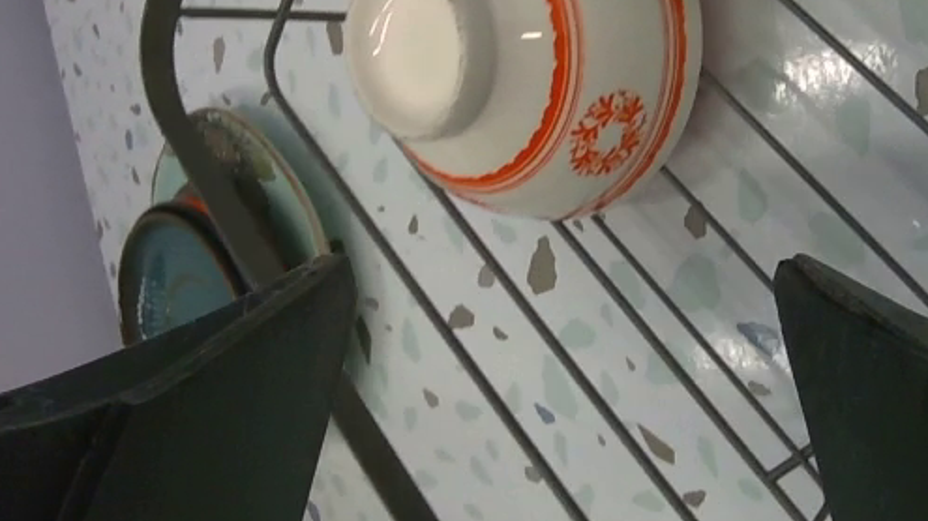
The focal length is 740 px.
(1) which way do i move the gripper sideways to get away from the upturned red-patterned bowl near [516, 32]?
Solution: Right.
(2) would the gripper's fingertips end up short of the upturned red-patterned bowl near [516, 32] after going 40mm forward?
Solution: Yes.
